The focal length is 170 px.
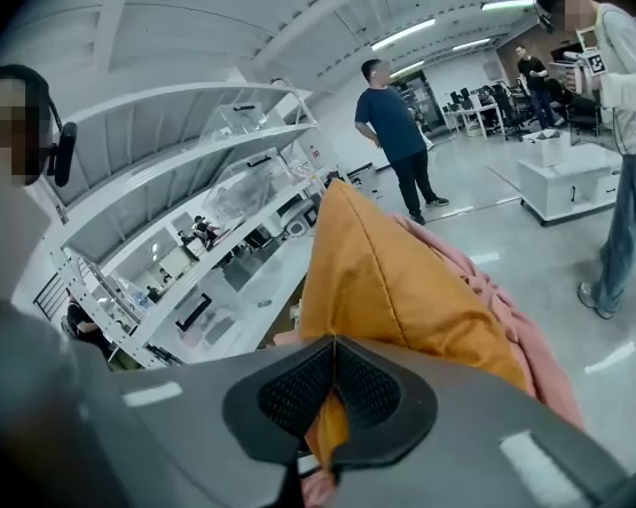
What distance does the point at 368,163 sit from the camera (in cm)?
435.7

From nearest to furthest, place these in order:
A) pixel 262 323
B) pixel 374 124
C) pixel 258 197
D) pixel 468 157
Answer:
pixel 262 323
pixel 258 197
pixel 374 124
pixel 468 157

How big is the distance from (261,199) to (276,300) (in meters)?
0.56

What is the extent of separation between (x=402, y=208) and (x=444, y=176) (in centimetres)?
98.1

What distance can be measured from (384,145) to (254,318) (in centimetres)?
185.2

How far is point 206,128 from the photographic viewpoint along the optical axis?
0.92 metres

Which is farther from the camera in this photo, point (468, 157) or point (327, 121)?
point (327, 121)

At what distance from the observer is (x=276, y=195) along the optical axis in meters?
1.03

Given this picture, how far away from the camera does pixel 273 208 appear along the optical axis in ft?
3.03

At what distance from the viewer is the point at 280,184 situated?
1069 millimetres

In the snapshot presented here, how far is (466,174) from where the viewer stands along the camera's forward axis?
1.85 metres

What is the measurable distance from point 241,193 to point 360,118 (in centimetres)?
135.4

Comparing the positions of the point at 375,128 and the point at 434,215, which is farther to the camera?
the point at 434,215

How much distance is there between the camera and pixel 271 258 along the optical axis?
1472 millimetres

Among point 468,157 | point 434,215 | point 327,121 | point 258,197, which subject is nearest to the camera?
point 258,197

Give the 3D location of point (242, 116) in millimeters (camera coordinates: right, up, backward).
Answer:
(-529, 917, -938)

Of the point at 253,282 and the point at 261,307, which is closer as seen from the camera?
the point at 261,307

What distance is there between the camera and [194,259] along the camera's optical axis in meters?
0.85

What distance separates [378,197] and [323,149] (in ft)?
5.92

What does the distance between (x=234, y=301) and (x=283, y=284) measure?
0.28 metres

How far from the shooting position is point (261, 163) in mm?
934

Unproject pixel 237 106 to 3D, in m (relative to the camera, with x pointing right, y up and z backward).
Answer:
(-0.554, 0.961, -0.890)

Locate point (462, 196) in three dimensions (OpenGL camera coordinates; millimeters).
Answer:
(1699, 690, -1585)
